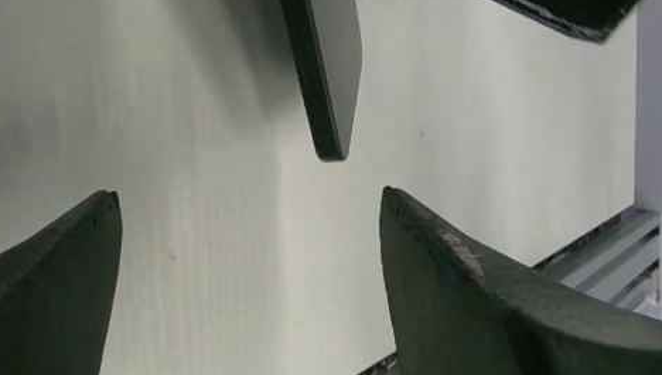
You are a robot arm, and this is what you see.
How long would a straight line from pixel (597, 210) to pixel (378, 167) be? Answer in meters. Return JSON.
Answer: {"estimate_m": 0.256}
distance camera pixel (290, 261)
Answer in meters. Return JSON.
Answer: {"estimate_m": 0.226}
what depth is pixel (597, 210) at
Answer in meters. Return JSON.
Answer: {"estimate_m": 0.454}
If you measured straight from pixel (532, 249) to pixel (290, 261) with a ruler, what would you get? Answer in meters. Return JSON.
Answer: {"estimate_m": 0.203}
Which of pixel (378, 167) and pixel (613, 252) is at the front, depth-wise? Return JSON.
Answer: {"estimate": "pixel (378, 167)"}
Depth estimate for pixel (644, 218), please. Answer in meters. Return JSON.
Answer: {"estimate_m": 0.545}
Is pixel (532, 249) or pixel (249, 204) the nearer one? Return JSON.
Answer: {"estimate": "pixel (249, 204)"}
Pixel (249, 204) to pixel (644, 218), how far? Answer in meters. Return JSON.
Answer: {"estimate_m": 0.442}
